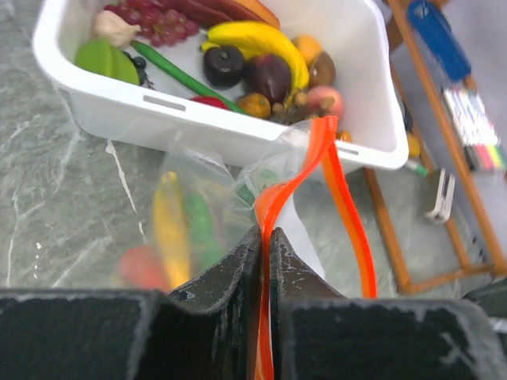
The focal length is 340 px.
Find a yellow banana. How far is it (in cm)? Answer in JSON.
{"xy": [254, 36], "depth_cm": 50.8}
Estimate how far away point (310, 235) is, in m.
0.513
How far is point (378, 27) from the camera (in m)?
0.538
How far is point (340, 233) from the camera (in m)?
0.543
